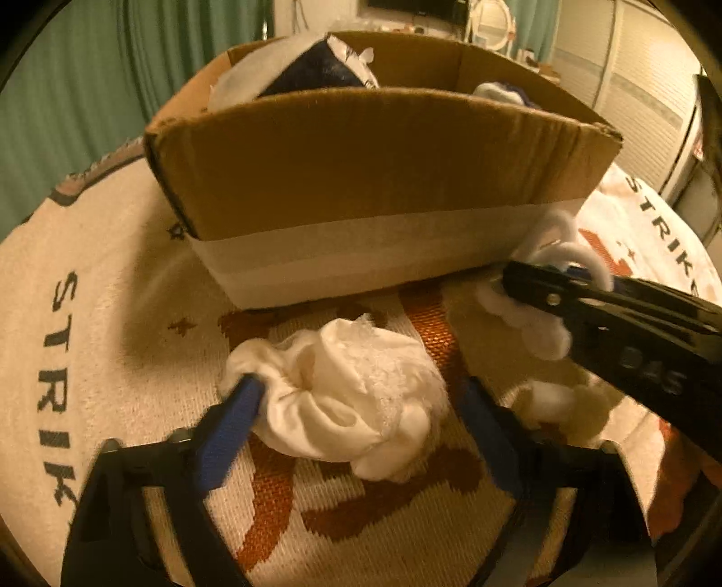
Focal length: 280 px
Input: Camera distance of the point at (347, 406)?
Output: 8.8 centimetres
Input: What distance separates the point at (347, 406) from the cardboard box at (361, 167)?
Output: 7.4 centimetres
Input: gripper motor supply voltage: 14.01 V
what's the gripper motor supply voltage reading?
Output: The gripper motor supply reads 14.01 V.
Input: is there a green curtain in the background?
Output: Yes, a green curtain hangs in the background.
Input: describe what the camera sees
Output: A gripper is reaching around a crumpled white fabric item on a patterned cream and rust blanket, with an open cardboard box behind it and another black gripper holding something white on the right.
Input: From the camera's point of view, is the spot at (556, 165) more than 19 centimetres away?
Output: no
